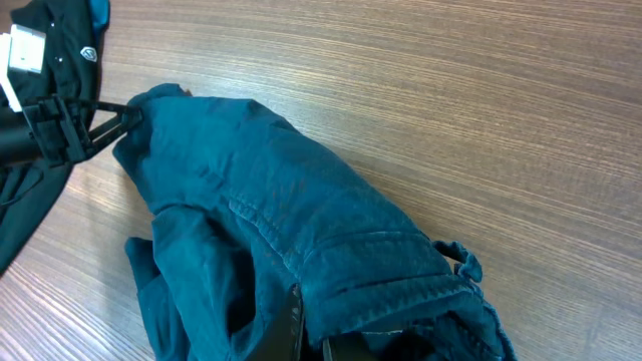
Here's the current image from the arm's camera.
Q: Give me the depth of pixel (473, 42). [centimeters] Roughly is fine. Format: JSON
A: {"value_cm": 33}
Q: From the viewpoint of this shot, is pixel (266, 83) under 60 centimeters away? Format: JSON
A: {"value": true}
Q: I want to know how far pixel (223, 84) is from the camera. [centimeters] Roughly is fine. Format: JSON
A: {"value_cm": 41}
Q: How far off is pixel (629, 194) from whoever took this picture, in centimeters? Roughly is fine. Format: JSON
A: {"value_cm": 26}
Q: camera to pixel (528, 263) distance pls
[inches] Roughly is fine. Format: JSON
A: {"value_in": 11}
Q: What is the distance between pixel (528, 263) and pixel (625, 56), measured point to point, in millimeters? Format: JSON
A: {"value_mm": 201}
